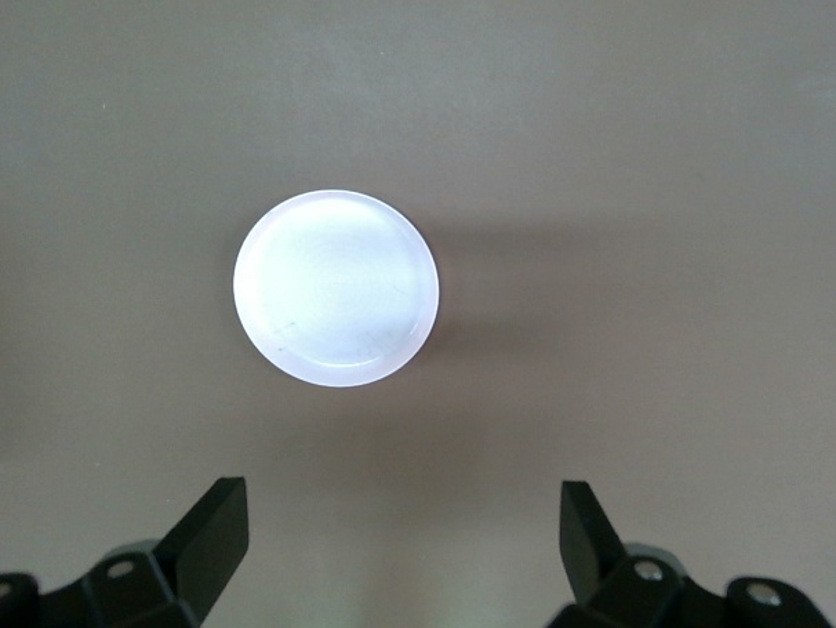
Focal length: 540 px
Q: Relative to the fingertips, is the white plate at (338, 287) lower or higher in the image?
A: Higher.
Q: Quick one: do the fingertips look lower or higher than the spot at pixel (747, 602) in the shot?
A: Higher.
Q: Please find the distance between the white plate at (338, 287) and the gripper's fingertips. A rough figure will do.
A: Around 36 centimetres.
